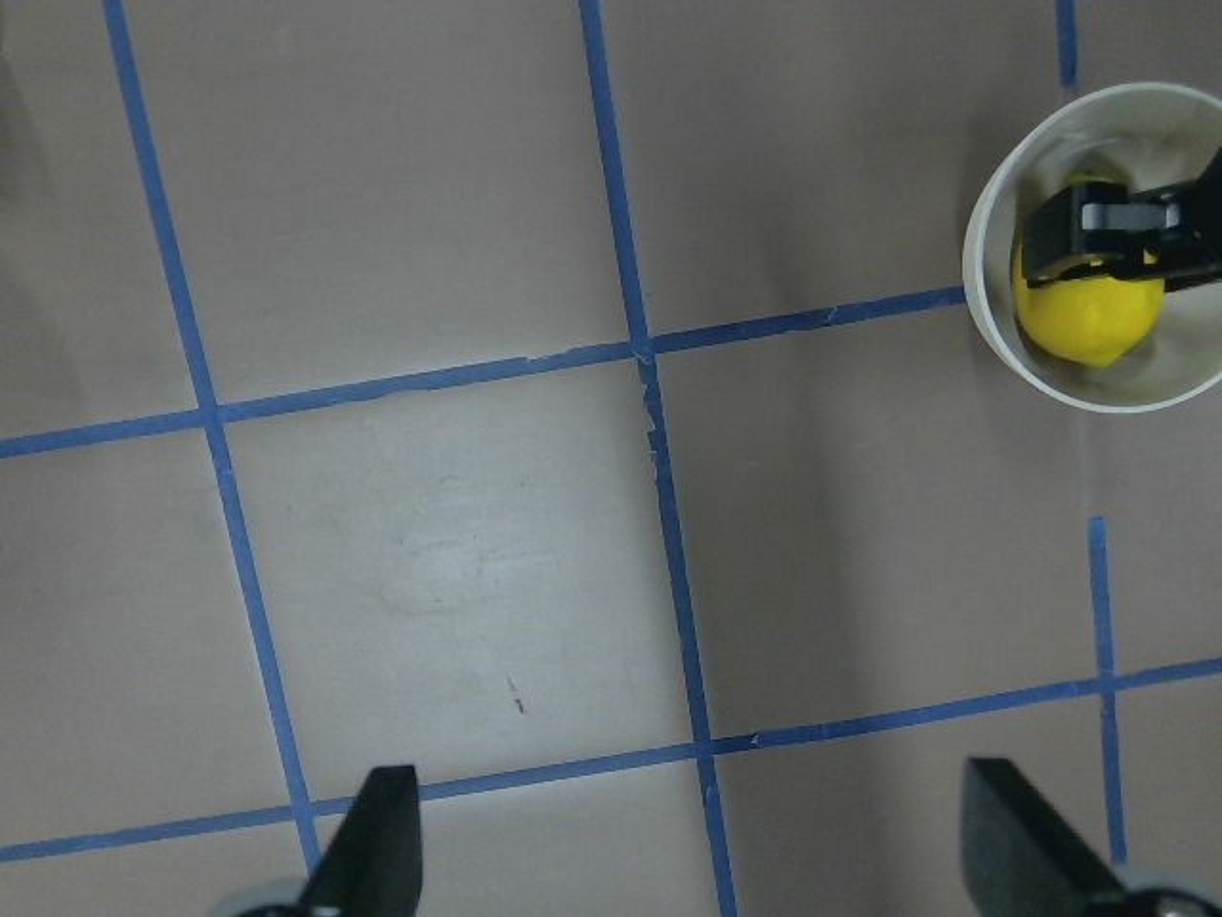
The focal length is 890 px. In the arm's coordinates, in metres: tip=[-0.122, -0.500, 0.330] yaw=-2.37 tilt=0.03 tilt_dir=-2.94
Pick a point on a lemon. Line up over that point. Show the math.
Lemon: at (1089, 323)
Spot straight below the gripper: (628, 487)
Gap right in the image ≈ 0.225 m
Gap up in the image ≈ 0.085 m
Image right, in the arm's axes = (cos(yaw), sin(yaw)) = (cos(-2.37), sin(-2.37)) = (-0.717, -0.697)
Image up, in the arm's axes = (-sin(yaw), cos(yaw)) = (0.697, -0.717)
Move = gap right * image right + gap up * image up = 0.225 * (-0.717, -0.697) + 0.085 * (0.697, -0.717) = (-0.102, -0.218) m
New position = tip + move = (-0.122, -0.500) + (-0.102, -0.218) = (-0.224, -0.718) m
Length of the move = sqrt((-0.102)^2 + (-0.218)^2) = 0.241 m
Lined up before the move (within 0.02 m)? 0.241 >= 0.02, so no
